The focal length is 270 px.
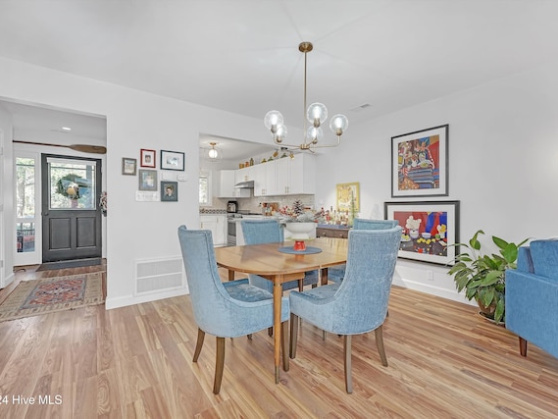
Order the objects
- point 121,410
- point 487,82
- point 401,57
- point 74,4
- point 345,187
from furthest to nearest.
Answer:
point 345,187, point 487,82, point 401,57, point 74,4, point 121,410

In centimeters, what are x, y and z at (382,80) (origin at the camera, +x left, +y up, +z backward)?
(-112, 138, -292)

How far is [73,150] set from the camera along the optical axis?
5.47m

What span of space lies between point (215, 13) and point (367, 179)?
308 cm

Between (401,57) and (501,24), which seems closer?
(501,24)

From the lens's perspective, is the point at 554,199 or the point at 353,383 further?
the point at 554,199

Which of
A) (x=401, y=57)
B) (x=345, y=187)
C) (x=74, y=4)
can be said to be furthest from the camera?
(x=345, y=187)

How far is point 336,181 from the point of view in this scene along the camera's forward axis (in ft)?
15.5

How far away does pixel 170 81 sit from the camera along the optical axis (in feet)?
9.82

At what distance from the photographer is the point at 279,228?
9.95ft

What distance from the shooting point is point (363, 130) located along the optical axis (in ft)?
14.1

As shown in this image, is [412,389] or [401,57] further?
[401,57]

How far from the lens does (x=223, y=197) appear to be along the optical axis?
767cm

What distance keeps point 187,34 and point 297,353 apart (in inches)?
103

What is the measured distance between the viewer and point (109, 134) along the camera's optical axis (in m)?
3.08

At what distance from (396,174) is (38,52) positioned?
4.10 m

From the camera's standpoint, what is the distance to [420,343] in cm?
222

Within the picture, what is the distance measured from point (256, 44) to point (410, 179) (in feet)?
8.51

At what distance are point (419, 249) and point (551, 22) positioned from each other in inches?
99.6

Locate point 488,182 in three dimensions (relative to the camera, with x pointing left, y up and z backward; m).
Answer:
(-2.34, 0.31, -2.99)

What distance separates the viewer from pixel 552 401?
5.07 feet

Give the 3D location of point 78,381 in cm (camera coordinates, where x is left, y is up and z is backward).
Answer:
(128, -110, -179)

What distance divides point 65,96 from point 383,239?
3.31 metres
